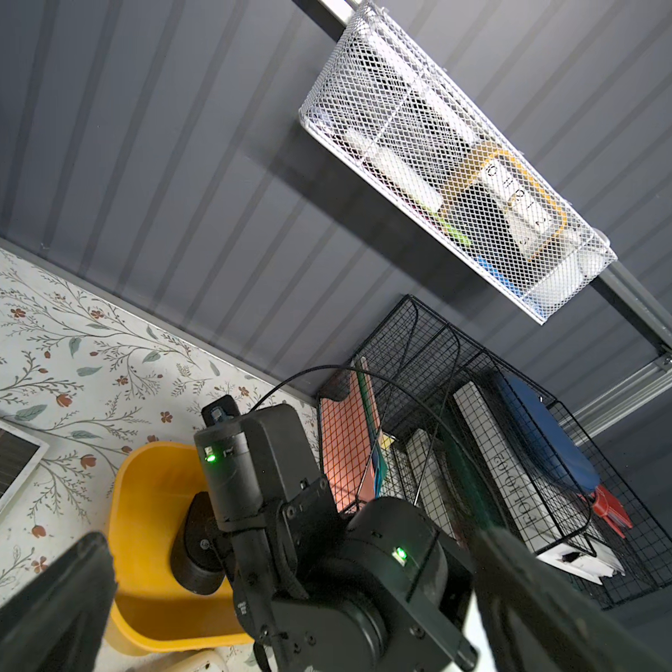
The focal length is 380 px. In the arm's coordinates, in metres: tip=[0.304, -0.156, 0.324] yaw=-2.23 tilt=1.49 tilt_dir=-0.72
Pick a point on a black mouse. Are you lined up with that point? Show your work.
Black mouse: pixel (197, 546)
Going straight down, the gripper lands: below the picture
Offset right in the picture ≈ 0.070 m
Offset up in the picture ≈ 0.150 m
Picture right, in the arm's axes = (cos(yaw), sin(yaw)) = (cos(-2.23), sin(-2.23)) = (-0.612, -0.790)
Picture up, in the arm's axes = (-sin(yaw), cos(yaw)) = (0.790, -0.612)
Move = offset right × picture right + offset up × picture up = 0.070 × (-0.612, -0.790) + 0.150 × (0.790, -0.612) = (0.076, -0.147) m
Goal = tip + move = (0.304, -0.156) + (0.076, -0.147) = (0.380, -0.303) m
Length of the move = √(0.076² + (-0.147)²) = 0.165 m
Lined up (within 0.02 m)? 0.165 ≥ 0.02, so no
